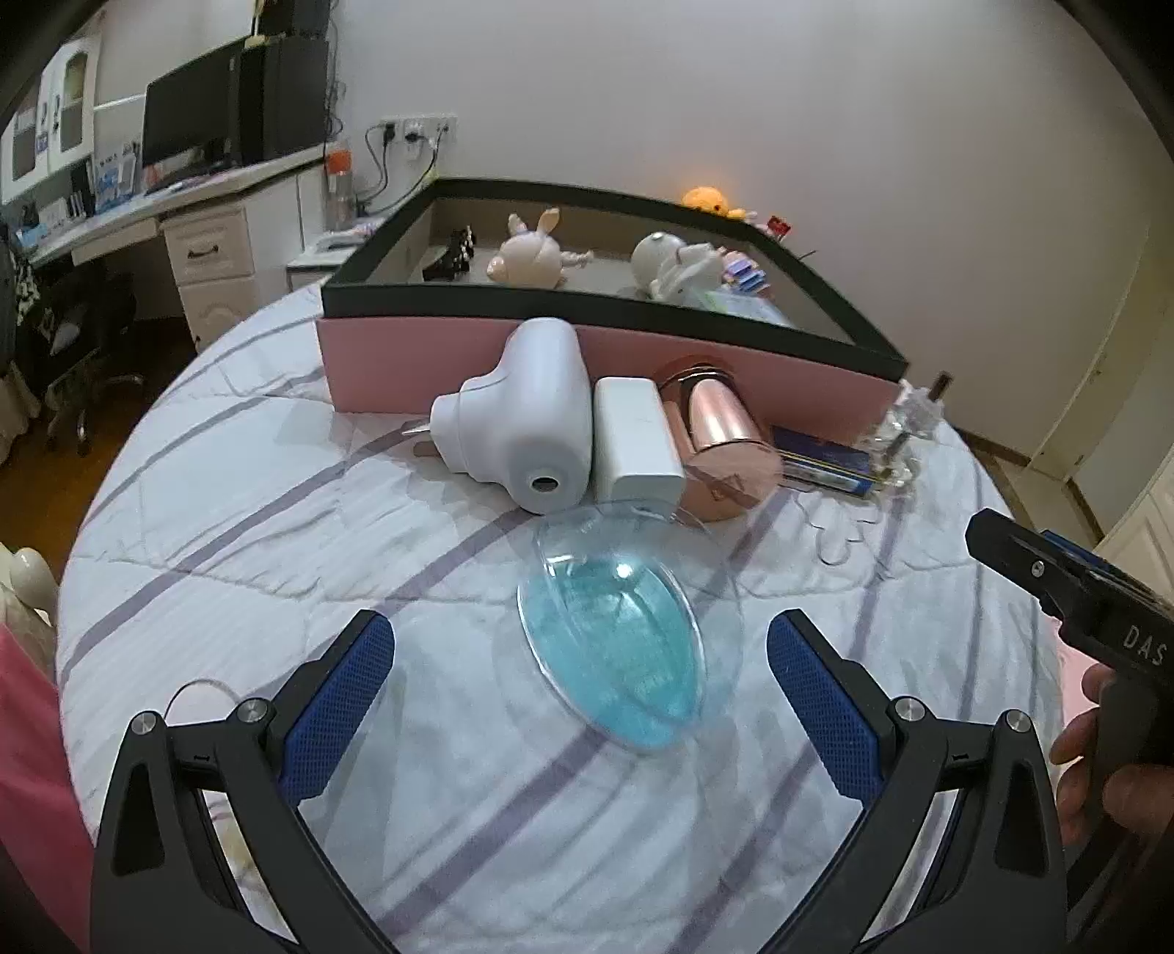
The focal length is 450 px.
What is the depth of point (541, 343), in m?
0.147
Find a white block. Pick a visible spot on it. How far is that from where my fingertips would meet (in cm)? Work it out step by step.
Where the fingertips would meet: pixel (575, 601), depth ≈ 13.1 cm
White block: pixel (637, 465), depth ≈ 13.5 cm
Ahead = object depth - fingertip depth = 13.5 - 13.1 = 0.4 cm
Right of the fingertips ≈ 1.9 cm
Down from the fingertips ≈ -4.0 cm
Straight-line distance = sqrt(ahead^2 + right^2 + down^2) = sqrt(0.4^2 + 1.9^2 + (-4.0)^2) = 4.4 cm
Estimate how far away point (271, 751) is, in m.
0.054
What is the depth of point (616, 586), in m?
0.141
